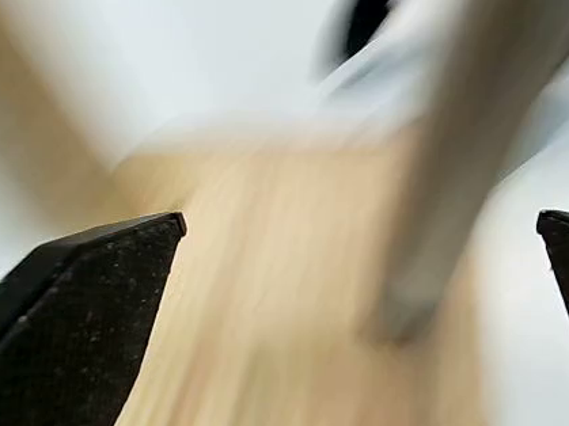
**Say how far pixel (239, 209) is from pixel (79, 381). In inches, please. Number only.**
4.3

**From the viewpoint of this shot, is pixel (79, 381) under 1.5in away? Reply YES or NO.**
NO

**What is the distance between pixel (260, 202) and pixel (105, 311), measured point to point, in inches? Number only.**
4.0

**What depth would a depth sensor at the camera report for pixel (260, 202), in inches? Number only.**
6.9

**Say which is nearer to the lens: pixel (34, 277) or pixel (342, 403).**
pixel (34, 277)

